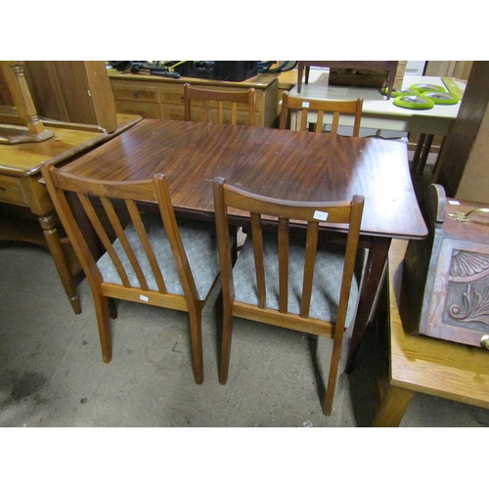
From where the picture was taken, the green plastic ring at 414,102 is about 101 inches away.
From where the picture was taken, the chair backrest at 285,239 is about 51 inches away.
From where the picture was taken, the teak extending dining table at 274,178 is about 64 inches away.
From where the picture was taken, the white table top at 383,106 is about 101 inches away.
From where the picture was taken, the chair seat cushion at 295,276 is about 63 inches away.
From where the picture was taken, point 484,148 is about 72 inches away.
